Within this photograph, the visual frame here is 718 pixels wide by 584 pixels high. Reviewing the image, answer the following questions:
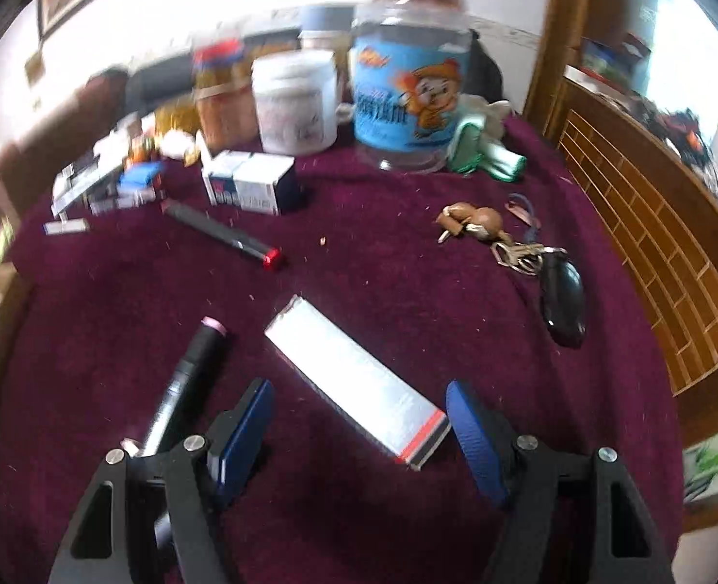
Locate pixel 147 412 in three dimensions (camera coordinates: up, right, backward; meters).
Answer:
(-0.069, -0.124, -0.132)

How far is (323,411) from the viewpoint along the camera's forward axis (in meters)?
0.141

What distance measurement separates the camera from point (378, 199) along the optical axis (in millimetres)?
240

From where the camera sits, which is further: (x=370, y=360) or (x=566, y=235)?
(x=566, y=235)

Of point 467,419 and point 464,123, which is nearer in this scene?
point 467,419

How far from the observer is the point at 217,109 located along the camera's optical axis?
265 mm

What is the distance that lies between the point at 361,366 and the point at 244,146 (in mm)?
305

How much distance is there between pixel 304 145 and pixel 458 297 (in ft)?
0.708

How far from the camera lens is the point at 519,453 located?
0.066 meters

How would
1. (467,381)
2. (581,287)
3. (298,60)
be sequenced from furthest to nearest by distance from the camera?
(298,60)
(581,287)
(467,381)

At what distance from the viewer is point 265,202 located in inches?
8.67

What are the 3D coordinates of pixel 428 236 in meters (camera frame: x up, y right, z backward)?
(0.041, 0.051, -0.216)

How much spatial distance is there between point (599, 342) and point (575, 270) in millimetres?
58

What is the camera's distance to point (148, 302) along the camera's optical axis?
7.01 inches

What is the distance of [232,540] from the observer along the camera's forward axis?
97mm

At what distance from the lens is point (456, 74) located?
189 millimetres

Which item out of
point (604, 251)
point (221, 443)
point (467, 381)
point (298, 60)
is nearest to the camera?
point (221, 443)

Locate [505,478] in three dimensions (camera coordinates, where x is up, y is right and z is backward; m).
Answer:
(-0.048, 0.038, -0.060)

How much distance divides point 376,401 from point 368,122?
0.231 meters

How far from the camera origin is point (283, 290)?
0.609 ft

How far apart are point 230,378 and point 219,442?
8.3 cm

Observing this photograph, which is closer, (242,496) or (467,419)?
(467,419)

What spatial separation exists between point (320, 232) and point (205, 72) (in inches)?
9.59
